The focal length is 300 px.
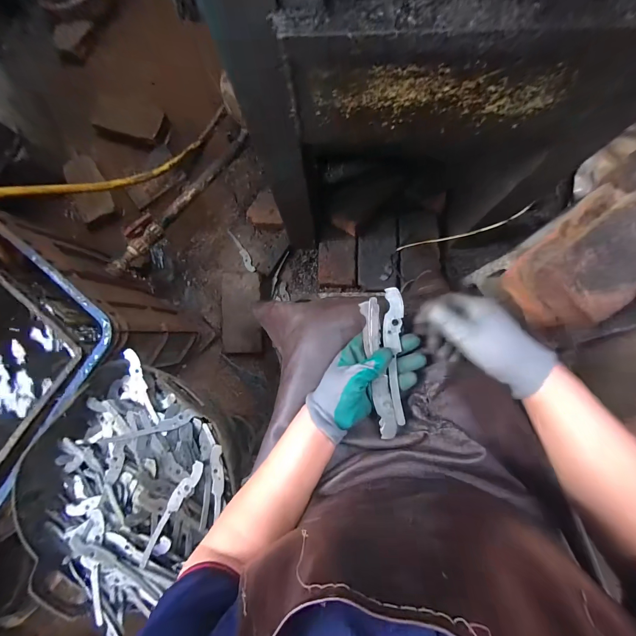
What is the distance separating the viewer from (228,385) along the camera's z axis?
894 millimetres

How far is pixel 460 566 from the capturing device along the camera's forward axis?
0.599 feet

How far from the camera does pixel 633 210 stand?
416 mm

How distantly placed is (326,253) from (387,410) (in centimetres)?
60.6

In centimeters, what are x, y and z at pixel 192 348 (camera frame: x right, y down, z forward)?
(-36.6, 8.9, 86.2)

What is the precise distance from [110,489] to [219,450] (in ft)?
0.64

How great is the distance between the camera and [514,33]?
0.29m

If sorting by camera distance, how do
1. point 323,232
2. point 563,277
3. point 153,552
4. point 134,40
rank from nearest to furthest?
point 563,277 < point 153,552 < point 323,232 < point 134,40

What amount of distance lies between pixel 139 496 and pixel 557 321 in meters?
0.74

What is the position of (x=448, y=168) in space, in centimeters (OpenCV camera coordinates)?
(34.7, -39.8, 78.9)

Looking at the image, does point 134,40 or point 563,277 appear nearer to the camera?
point 563,277

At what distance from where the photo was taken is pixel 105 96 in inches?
61.08

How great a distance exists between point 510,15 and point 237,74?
301 millimetres

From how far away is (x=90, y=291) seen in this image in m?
0.61

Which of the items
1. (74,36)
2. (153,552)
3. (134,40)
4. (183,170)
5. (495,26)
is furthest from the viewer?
(134,40)

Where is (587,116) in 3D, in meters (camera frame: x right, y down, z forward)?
(0.376, -0.281, 0.414)

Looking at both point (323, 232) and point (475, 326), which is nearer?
point (475, 326)

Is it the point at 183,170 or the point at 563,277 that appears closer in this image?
the point at 563,277

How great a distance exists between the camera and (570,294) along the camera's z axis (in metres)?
0.42

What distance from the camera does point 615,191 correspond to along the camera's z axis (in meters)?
0.48

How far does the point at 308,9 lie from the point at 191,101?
2.06 metres

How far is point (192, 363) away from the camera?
88.1 cm

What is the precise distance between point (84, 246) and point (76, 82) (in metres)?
1.06
